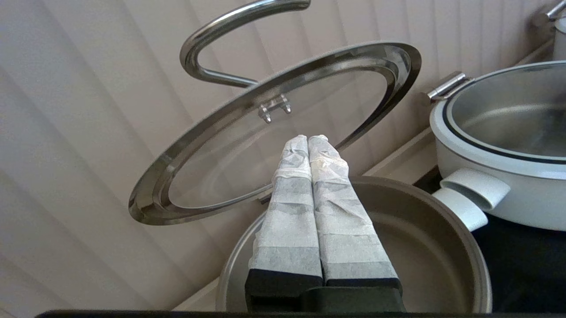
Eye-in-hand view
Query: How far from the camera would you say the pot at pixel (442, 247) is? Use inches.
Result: 14.4 in
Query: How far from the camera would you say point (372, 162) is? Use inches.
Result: 23.5 in
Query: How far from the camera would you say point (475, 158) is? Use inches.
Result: 15.3 in
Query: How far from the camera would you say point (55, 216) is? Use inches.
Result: 14.7 in
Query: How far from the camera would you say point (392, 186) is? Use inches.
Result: 16.2 in
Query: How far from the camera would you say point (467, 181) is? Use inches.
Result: 15.3 in
